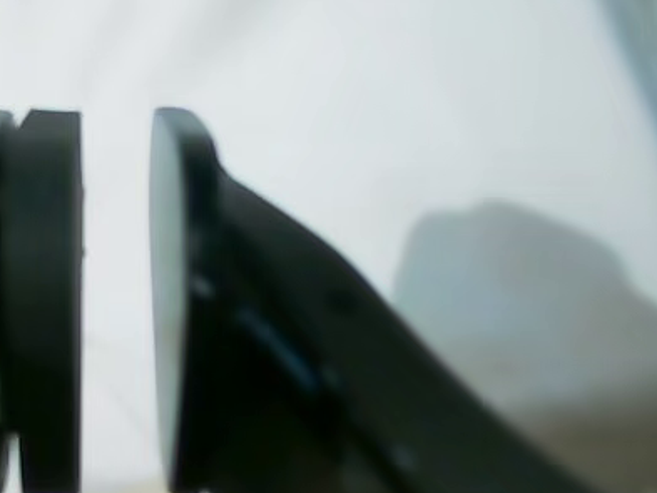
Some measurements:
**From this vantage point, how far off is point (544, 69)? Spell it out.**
twenty centimetres

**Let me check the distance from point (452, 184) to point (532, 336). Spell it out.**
four centimetres

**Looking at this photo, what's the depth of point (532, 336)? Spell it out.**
twenty-one centimetres

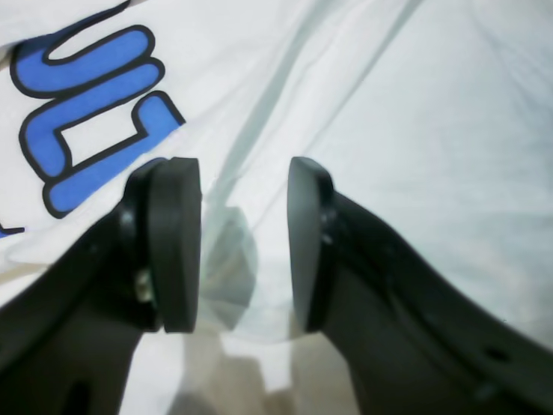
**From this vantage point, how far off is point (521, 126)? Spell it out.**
fifteen centimetres

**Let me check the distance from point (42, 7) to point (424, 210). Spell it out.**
nineteen centimetres

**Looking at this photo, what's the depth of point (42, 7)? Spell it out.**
eighteen centimetres

